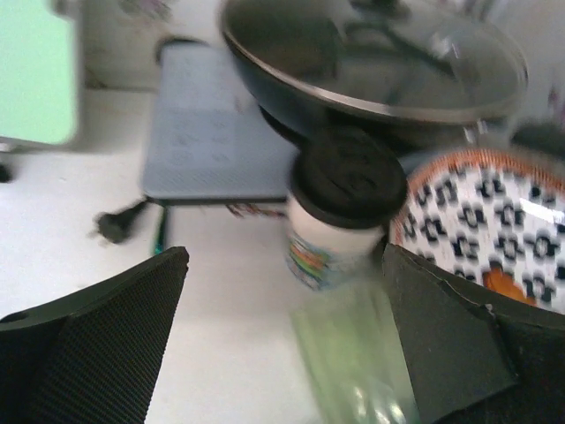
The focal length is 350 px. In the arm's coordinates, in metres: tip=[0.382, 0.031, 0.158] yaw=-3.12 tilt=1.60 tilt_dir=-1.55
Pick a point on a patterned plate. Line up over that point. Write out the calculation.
Patterned plate: pixel (483, 215)
Going straight down, the gripper lands at: (258, 371)
Error right in the image ≈ 0.198 m
Error up in the image ≈ 0.124 m
Image right, in the arm's axes = (cos(yaw), sin(yaw)) = (cos(-3.12), sin(-3.12)) = (-1.000, -0.022)
Image up, in the arm's axes = (-sin(yaw), cos(yaw)) = (0.022, -1.000)
Move = error right × image right + error up × image up = 0.198 × (-1.000, -0.022) + 0.124 × (0.022, -1.000) = (-0.195, -0.128) m
New position = tip + move = (0.382, 0.031) + (-0.195, -0.128) = (0.187, -0.097) m
Length of the move = √((-0.195)² + (-0.128)²) = 0.233 m
Lined up before the move (within 0.02 m)? 0.233 ≥ 0.02, so no
